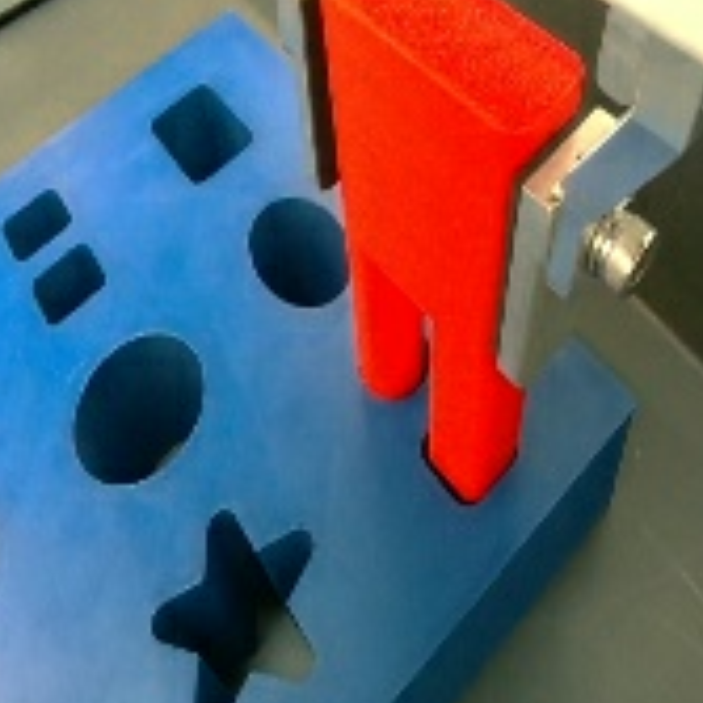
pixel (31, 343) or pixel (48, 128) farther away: pixel (48, 128)
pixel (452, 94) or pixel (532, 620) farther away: pixel (532, 620)
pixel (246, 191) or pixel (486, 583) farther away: pixel (246, 191)
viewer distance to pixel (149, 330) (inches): 8.9
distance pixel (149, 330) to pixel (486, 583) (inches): 5.1
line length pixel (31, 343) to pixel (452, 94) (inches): 7.2
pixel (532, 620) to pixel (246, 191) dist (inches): 6.1
